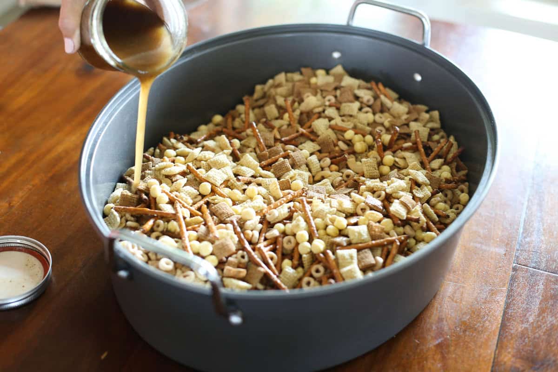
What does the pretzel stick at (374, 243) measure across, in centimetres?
Roughly 0.6 centimetres.
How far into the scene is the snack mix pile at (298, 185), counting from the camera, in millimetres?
Roughly 845 millimetres from the viewpoint.
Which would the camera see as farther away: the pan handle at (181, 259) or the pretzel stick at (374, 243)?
The pretzel stick is deeper.
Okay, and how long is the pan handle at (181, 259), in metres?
Roughly 0.114 metres at its longest.
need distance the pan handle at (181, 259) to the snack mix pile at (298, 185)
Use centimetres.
approx 24.9 centimetres
